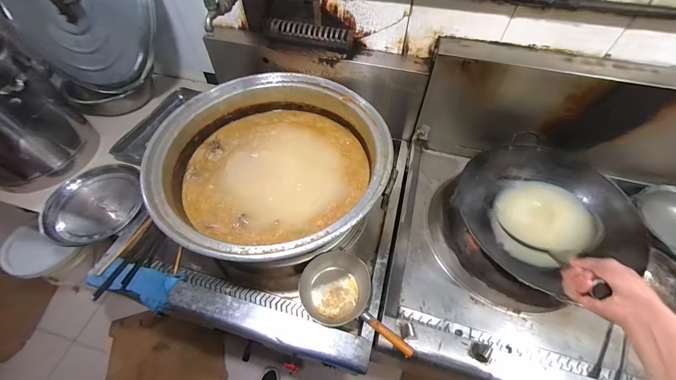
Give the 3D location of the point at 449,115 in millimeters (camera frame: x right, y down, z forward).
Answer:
(398, -263, 1019)

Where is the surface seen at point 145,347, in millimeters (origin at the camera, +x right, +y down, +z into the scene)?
(-930, 761, 1387)

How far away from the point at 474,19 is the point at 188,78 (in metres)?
1.247

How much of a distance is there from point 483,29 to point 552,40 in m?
0.206

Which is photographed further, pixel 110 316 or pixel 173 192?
pixel 110 316

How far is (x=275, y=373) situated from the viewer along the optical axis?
4.427 ft

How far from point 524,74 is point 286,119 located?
0.810 meters

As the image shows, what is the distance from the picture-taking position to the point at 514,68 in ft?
2.886

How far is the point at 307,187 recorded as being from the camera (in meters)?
0.953

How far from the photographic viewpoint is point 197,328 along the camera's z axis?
1385mm

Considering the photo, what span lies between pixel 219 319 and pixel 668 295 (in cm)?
134.2

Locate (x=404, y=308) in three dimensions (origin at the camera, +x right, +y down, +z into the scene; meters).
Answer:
(0.197, 0.351, 0.847)

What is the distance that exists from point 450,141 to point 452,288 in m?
0.544

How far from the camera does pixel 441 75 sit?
93.7 centimetres

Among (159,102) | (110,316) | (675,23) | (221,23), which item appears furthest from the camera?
(110,316)

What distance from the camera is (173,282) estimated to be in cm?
85.0

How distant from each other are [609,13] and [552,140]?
1.172 feet

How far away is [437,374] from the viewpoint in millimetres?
1396

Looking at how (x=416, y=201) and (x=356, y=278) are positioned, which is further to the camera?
(x=416, y=201)

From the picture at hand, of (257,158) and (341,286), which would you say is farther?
(257,158)

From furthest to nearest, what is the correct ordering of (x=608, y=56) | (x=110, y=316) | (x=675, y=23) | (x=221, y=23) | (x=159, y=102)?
(x=110, y=316) > (x=159, y=102) > (x=221, y=23) > (x=608, y=56) > (x=675, y=23)

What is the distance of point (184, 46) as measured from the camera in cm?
123.0

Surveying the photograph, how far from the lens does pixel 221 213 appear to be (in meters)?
0.874
